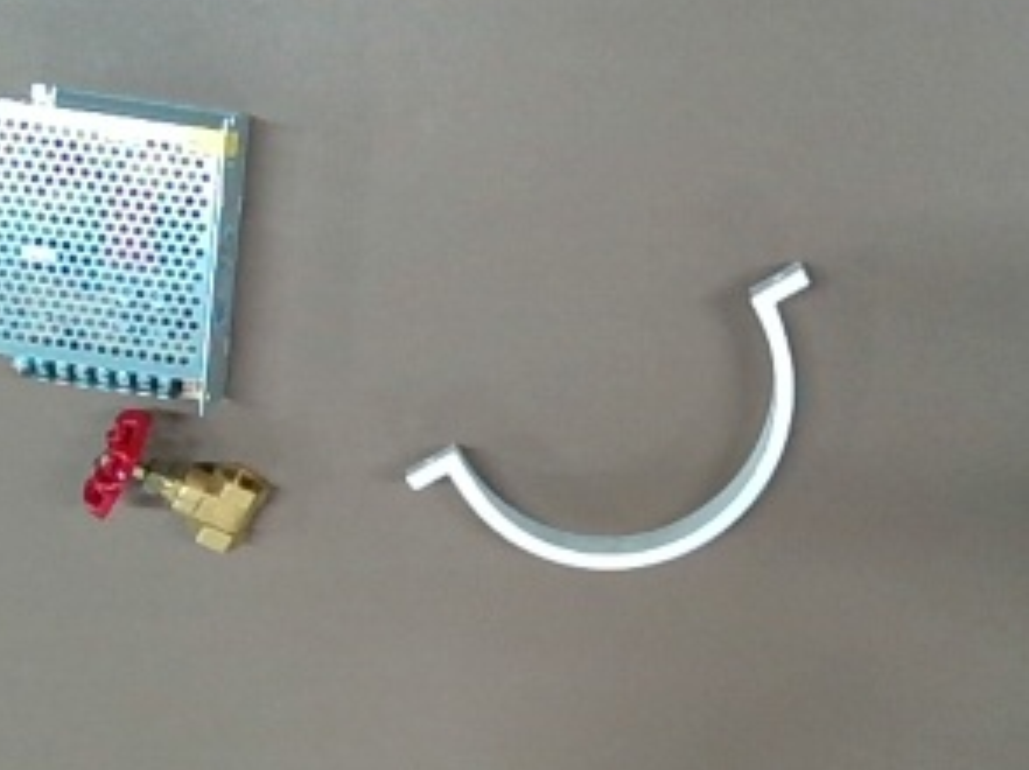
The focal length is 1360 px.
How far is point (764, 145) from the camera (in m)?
0.592
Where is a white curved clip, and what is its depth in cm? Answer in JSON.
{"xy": [596, 551], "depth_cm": 61.9}
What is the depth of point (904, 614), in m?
0.639
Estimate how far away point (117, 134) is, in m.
0.565
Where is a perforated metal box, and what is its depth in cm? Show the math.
Position in the image: (113, 215)
Edge pixels: (97, 388), (122, 99)
Span in pixels = √((122 - 97)² + (388 - 99)²) = 290 px
True span ≈ 12.6 cm
Depth = focal length · true span / span in pixels = 1360 · 12.6 / 290 = 59.1 cm
